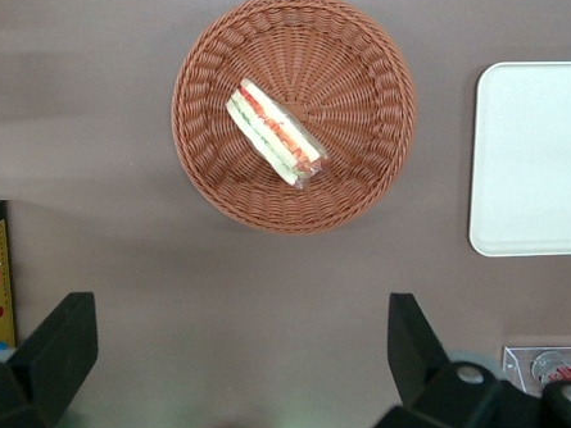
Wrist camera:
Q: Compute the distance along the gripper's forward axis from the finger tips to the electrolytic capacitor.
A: No electrolytic capacitor visible.
